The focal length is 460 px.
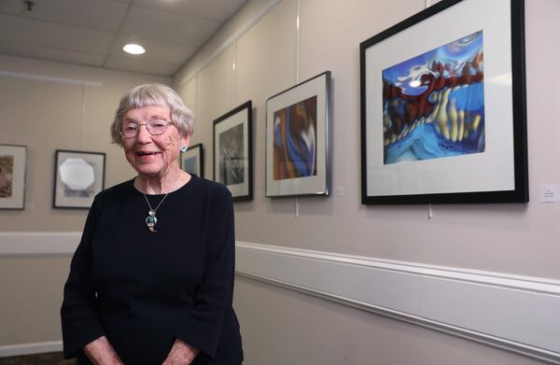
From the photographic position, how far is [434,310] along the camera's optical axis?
70.3 inches

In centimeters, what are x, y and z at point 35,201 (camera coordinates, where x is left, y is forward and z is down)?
(260, 494, 20)

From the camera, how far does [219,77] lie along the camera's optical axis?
4176mm

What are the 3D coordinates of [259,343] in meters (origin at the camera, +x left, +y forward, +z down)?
(0.14, 3.18, 1.10)

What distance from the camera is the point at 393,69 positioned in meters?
2.07

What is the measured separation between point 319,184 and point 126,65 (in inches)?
141

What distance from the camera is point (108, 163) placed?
17.5 ft

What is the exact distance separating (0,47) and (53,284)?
8.20 feet

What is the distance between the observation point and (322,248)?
2553mm

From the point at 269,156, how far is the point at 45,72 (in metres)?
3.31

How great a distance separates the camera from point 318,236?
2598mm

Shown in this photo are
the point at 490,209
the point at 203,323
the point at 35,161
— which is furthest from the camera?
the point at 35,161

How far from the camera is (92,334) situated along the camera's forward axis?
1.38 meters

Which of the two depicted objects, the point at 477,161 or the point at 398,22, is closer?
the point at 477,161

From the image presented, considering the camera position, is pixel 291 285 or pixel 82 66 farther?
pixel 82 66

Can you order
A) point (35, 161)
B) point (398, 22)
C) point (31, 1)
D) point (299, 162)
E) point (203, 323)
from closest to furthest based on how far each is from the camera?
point (203, 323) → point (398, 22) → point (299, 162) → point (31, 1) → point (35, 161)

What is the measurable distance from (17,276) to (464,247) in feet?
15.3

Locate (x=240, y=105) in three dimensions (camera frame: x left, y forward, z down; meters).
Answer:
(0.31, 3.66, -0.60)

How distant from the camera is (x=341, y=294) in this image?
2318 millimetres

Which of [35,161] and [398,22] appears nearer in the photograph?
[398,22]

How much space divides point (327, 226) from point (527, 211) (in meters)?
1.17

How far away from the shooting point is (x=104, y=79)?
534 centimetres

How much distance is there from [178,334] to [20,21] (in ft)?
12.5
